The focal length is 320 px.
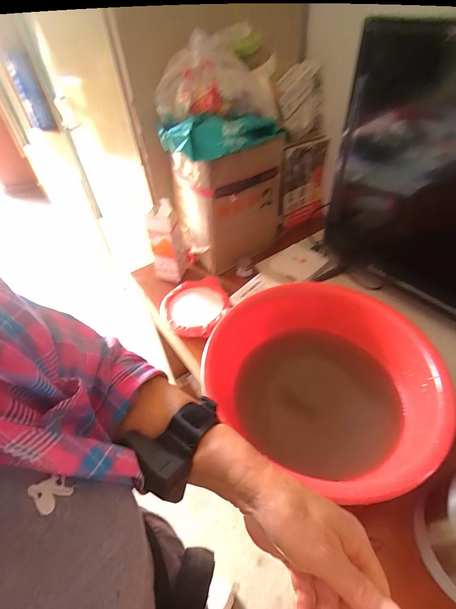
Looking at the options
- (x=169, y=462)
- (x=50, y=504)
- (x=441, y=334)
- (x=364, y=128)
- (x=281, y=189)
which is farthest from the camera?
(x=364, y=128)

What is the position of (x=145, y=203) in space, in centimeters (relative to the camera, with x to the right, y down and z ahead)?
(-33.7, -41.1, 129.1)

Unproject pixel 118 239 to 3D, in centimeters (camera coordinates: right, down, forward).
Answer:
(-53.6, -32.0, 155.4)

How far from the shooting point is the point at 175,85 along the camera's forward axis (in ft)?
2.013

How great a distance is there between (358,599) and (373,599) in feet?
0.033

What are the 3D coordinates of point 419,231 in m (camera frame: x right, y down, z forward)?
(0.501, -0.190, 0.828)

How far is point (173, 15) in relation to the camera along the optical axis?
0.579 metres

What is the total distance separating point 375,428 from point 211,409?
0.317m

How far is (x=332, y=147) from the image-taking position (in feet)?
2.663

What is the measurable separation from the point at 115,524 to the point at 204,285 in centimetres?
58.3

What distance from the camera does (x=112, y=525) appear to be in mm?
201

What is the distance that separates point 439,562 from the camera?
394mm

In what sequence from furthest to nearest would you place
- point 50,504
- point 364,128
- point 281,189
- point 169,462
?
1. point 364,128
2. point 281,189
3. point 169,462
4. point 50,504

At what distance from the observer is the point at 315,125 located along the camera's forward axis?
792mm

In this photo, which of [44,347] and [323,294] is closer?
[44,347]

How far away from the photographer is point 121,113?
707 mm

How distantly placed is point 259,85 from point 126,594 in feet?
2.581

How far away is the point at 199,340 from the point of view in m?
0.673

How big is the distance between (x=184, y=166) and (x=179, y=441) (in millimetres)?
546

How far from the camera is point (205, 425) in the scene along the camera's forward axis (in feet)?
0.957

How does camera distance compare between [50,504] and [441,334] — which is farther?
[441,334]

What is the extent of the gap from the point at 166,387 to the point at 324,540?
186 mm

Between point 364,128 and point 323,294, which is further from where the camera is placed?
point 364,128
